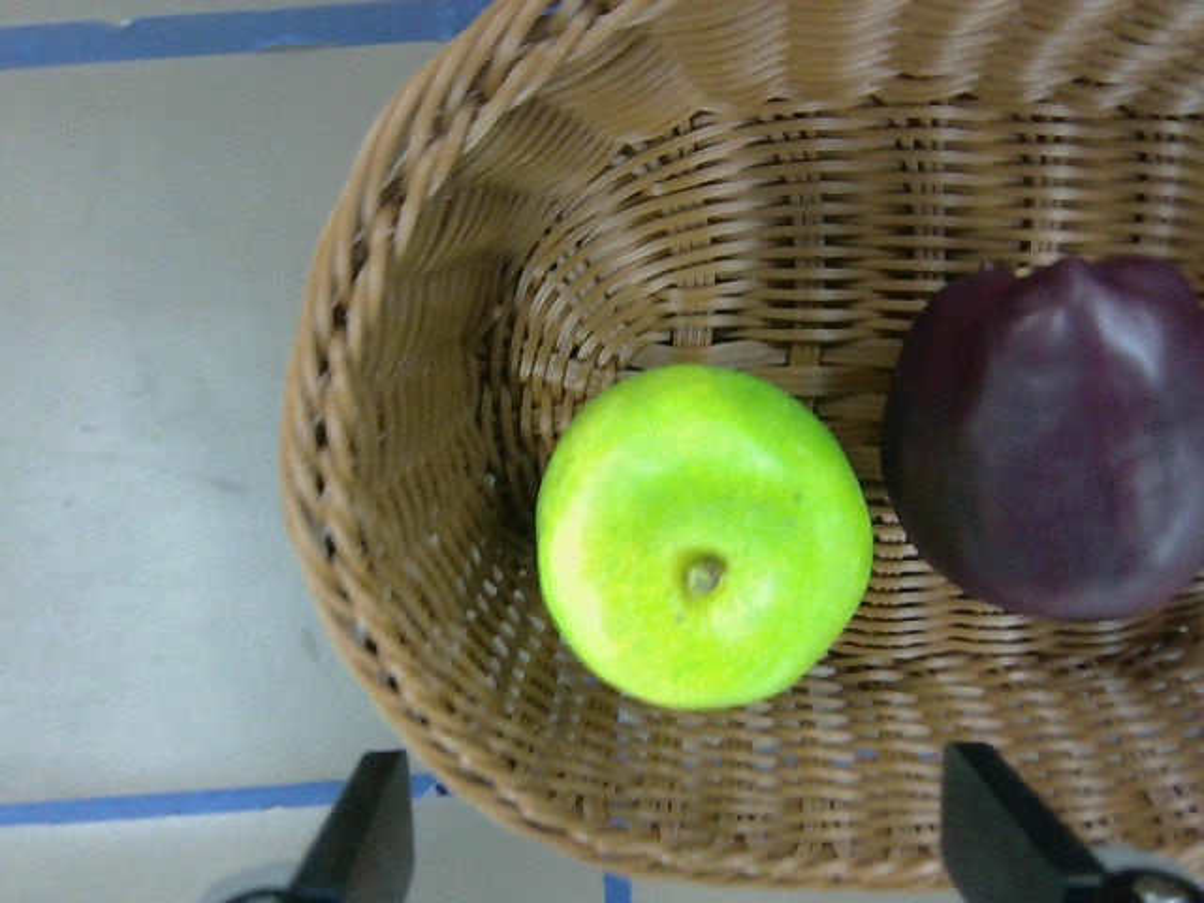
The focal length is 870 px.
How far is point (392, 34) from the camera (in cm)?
22.6
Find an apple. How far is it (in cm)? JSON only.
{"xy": [704, 535], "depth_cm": 18.9}
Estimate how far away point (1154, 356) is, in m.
0.179
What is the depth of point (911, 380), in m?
0.213
